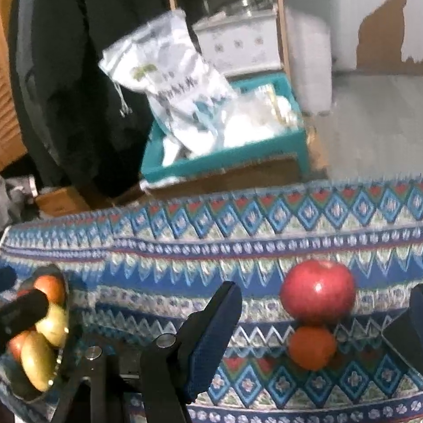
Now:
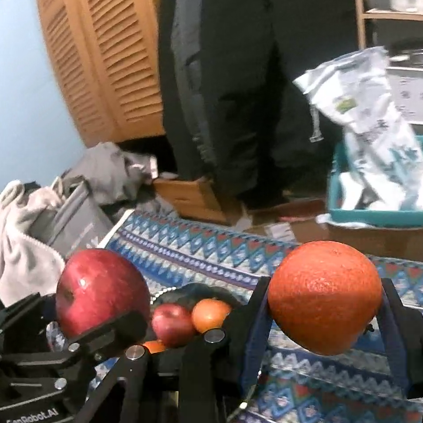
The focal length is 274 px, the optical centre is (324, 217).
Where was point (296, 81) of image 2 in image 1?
[100, 64]
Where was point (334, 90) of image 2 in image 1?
[132, 62]
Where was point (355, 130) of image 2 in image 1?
[154, 92]
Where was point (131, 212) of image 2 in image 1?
[9, 228]
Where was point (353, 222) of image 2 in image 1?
[165, 179]
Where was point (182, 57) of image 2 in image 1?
[23, 74]
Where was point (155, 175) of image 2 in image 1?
[35, 193]
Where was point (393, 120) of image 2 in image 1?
[202, 74]
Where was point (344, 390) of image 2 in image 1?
[133, 338]
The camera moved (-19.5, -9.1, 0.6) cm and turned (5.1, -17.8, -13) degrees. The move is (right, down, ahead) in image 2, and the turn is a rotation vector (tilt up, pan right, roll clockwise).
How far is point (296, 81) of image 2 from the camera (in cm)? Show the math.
Same point in image 1: (100, 64)
Lens distortion: too large to triangulate
Depth ≈ 47.9 cm
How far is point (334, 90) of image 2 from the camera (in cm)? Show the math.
Same point in image 1: (132, 62)
Lens distortion: too large to triangulate
Depth ≈ 48.9 cm
